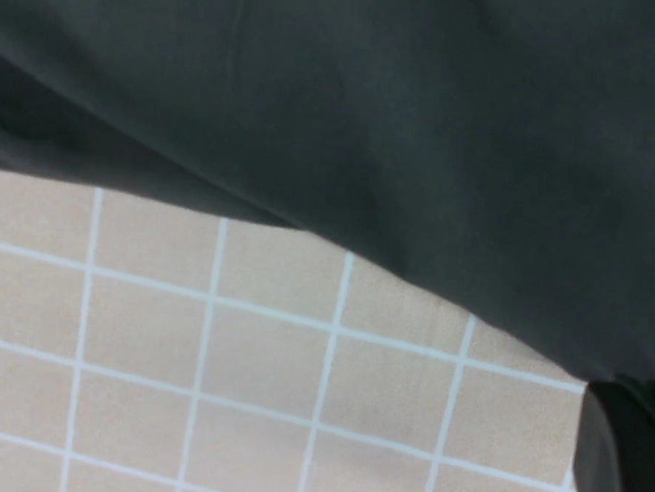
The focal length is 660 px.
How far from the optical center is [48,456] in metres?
0.23

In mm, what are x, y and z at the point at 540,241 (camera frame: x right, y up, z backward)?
(58, 1, -178)

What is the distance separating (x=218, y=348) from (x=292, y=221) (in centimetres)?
4.6

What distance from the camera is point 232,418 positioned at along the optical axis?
0.682 ft

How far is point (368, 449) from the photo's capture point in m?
0.20

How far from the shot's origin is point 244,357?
20.1 centimetres

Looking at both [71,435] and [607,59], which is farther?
[71,435]

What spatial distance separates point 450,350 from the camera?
7.37 inches

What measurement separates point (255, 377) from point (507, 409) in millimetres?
75

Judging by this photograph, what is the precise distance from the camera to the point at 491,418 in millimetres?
189

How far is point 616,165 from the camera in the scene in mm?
169

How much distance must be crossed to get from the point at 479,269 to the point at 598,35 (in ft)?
0.22

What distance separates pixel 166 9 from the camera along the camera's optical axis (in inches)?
7.33

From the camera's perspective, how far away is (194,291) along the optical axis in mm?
199

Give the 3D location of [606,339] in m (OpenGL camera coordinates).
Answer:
(0.077, -0.026, -0.179)

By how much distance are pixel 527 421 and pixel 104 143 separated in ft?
0.48

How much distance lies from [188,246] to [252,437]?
0.06 m

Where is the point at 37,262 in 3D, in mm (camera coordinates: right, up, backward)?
(-87, -5, -210)

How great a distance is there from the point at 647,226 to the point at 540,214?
0.03 metres
